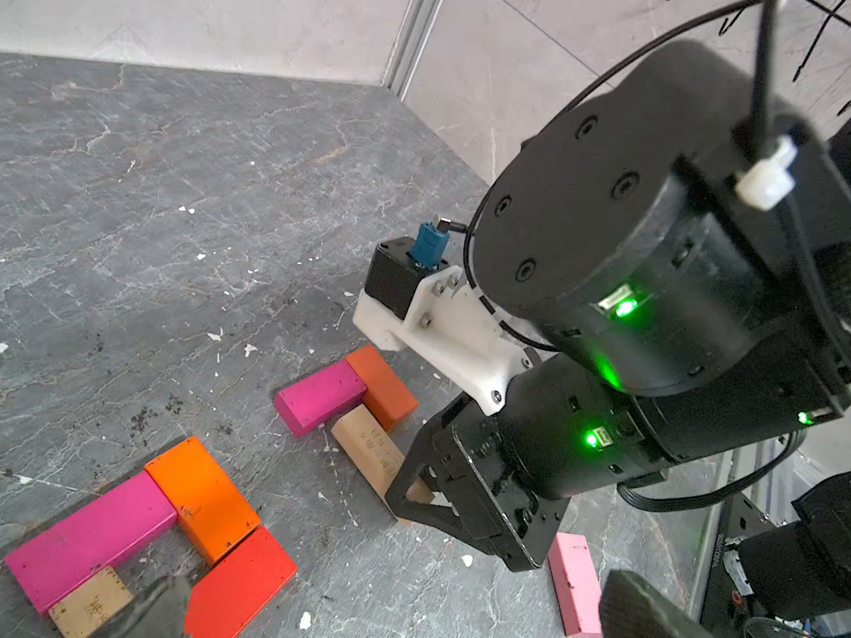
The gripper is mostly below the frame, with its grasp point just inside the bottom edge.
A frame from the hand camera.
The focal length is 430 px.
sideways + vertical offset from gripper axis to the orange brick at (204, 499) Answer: left 0.098 m; down 0.067 m
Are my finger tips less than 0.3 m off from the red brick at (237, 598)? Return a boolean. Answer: true
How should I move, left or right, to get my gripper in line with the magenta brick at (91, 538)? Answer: left
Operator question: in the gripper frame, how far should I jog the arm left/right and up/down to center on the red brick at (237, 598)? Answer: left 0.074 m; down 0.093 m
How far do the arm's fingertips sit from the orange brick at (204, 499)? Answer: 0.158 m
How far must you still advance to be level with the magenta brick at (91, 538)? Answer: 0.074 m
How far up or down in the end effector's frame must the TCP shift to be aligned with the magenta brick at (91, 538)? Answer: down 0.061 m
